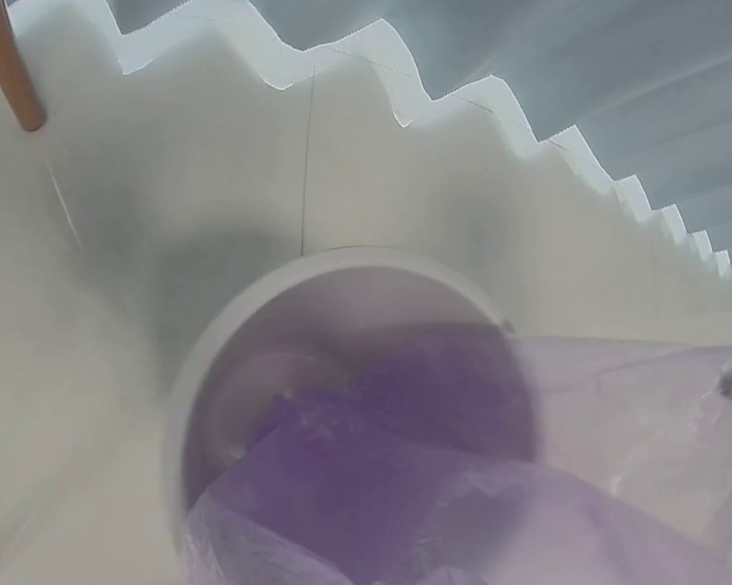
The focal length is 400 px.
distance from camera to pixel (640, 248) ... 30.9 inches
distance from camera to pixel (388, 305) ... 10.9 inches
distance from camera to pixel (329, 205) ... 19.4 inches
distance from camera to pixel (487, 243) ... 23.0 inches
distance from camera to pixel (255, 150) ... 18.5 inches
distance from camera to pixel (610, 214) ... 29.6 inches
